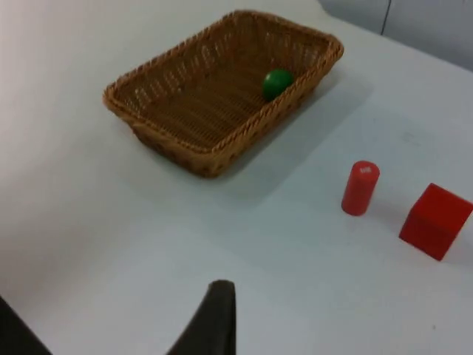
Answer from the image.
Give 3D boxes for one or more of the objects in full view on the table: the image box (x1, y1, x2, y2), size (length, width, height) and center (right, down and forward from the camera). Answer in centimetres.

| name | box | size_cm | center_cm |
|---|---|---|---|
| red cylinder | [341, 160, 380, 216] | [2.8, 2.6, 6.2] | [13.4, 1.6, 49.4] |

